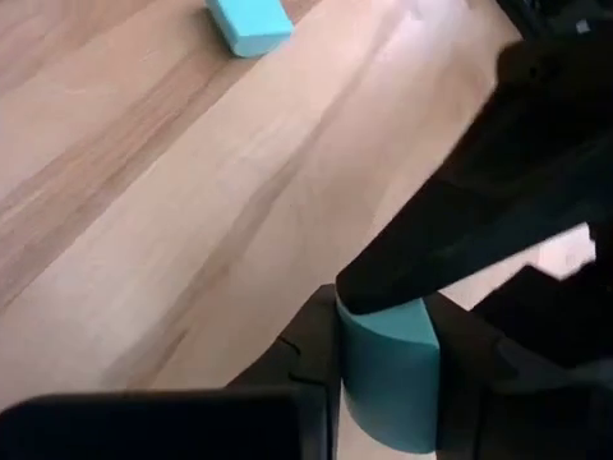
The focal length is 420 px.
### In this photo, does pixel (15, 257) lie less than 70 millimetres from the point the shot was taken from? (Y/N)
N

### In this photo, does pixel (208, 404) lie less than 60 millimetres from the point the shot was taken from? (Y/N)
Y

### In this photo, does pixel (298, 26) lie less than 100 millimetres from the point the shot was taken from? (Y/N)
N

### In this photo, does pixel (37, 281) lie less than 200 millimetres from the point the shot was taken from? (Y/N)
Y

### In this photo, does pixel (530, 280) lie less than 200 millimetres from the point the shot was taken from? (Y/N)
Y

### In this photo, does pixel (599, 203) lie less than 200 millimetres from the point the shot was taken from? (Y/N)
Y

